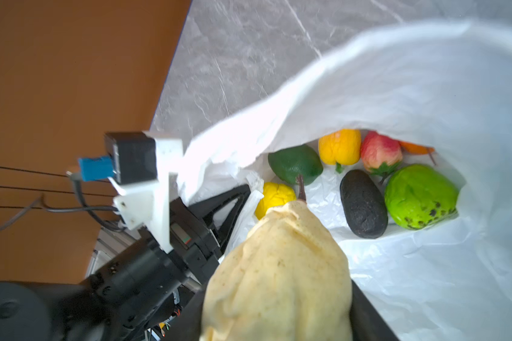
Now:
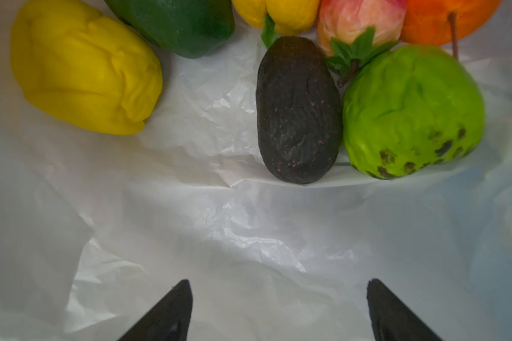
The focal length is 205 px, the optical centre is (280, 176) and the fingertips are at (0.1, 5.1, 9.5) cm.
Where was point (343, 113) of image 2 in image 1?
[385, 202]
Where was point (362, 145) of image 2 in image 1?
[396, 216]
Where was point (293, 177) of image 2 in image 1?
[367, 236]
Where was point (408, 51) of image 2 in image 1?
[404, 173]
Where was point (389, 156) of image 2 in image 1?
[409, 220]
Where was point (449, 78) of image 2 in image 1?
[425, 182]
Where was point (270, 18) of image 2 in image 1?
[338, 162]
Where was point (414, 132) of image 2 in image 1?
[414, 208]
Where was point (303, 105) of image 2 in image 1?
[363, 204]
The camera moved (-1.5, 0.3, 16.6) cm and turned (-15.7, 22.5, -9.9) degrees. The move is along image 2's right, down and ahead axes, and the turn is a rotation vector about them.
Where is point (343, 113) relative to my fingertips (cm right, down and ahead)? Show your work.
Same point in image 1: (385, 202)
Lens distortion: small
Corrected for the turn = (385, 202) rotated by (15.7, -22.5, 9.9) degrees = (296, 155)
Shift in x = 296 - 343 = -47 px
Pixels from centre = 296 - 280 = 16 px
Depth = (focal length · move right - pixels from centre · move ahead) / shift = (205 · (-1.5) - 16 · 16.6) / (-47) = (-307.5 - 265.6) / (-47) = -573.1 / (-47) = 12.2 cm
Right of the camera ≈ 3.8 cm
Down from the camera ≈ -3.5 cm
Offset = (right, down, depth) - fingertips = (3.8, -3.5, 12.2) - (0.1, 5.1, 9.5) = (3.7, -8.6, 2.7) cm
Between the fingers? no
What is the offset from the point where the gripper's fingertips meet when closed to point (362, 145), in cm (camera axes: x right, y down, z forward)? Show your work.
Same point in image 1: (396, 216)
Lens distortion: small
Corrected for the turn = (396, 216) rotated by (15.7, -22.5, 9.9) degrees = (301, 168)
Shift in x = 301 - 362 = -61 px
Pixels from centre = 301 - 280 = 21 px
Depth = (focal length · move right - pixels from centre · move ahead) / shift = (205 · (-1.5) - 21 · 16.6) / (-61) = (-307.5 - 348.6) / (-61) = -656.1 / (-61) = 10.8 cm
Right of the camera = (x - centre x) · depth / focal length = (362 - 280) · 10.8 / 205 = 4.3 cm
Down from the camera = (y - centre y) · depth / focal length = (145 - 176) · 10.8 / 205 = -1.6 cm
Offset = (right, down, depth) - fingertips = (4.3, -1.6, 10.8) - (0.1, 5.1, 9.5) = (4.2, -6.7, 1.3) cm
Between the fingers? no
